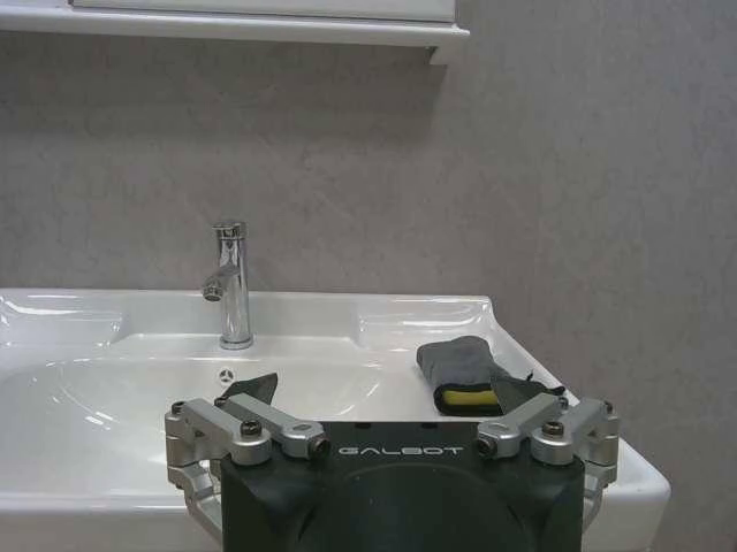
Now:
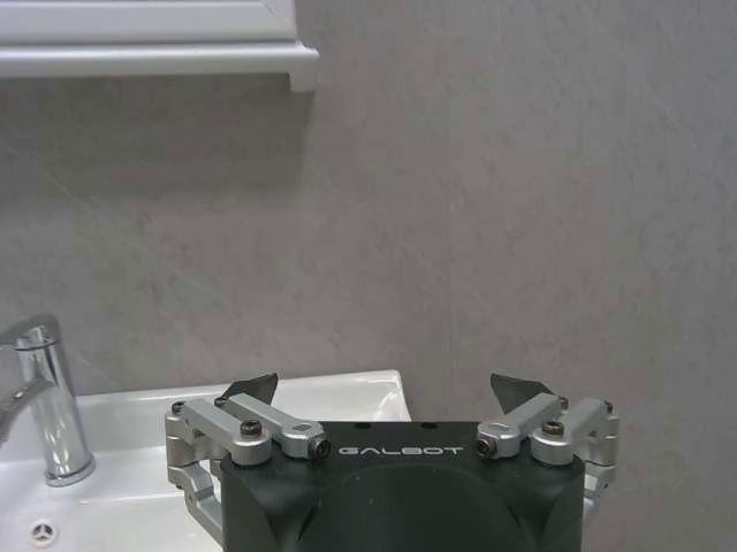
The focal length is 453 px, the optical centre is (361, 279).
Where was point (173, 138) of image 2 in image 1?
[335, 94]
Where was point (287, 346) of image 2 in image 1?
[401, 268]
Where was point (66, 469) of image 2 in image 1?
[236, 338]
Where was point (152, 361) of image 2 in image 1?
[296, 269]
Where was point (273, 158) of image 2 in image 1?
[409, 116]
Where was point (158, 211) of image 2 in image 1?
[316, 150]
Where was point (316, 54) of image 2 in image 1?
[467, 34]
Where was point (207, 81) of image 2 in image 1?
[366, 51]
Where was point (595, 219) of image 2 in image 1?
[665, 188]
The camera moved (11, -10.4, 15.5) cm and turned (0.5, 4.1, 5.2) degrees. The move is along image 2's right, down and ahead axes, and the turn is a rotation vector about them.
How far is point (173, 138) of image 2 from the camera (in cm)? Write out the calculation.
Match in image 1: (335, 94)
Lens distortion: small
With the camera's turn undone = (335, 94) rotated by (-0.5, -4.1, -5.2) degrees = (286, 102)
Shift in x = 286 - 173 = 113 px
Pixels from centre = 286 - 361 = -75 px
Depth = (focal length · move right - pixels from centre · move ahead) / shift = (453 · 11 - (-75) · 15.5) / 113 = (4983 - (-1162.5)) / 113 = 6145.5 / 113 = 54.4 cm
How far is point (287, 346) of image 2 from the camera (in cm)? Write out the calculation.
Match in image 1: (401, 268)
Lens distortion: small
With the camera's turn undone = (401, 268) rotated by (-0.5, -4.1, -5.2) degrees = (368, 270)
Shift in x = 368 - 287 = 81 px
Pixels from centre = 368 - 361 = 7 px
Depth = (focal length · move right - pixels from centre · move ahead) / shift = (453 · 11 - 7 · 15.5) / 81 = (4983 - 108.5) / 81 = 4874.5 / 81 = 60.2 cm
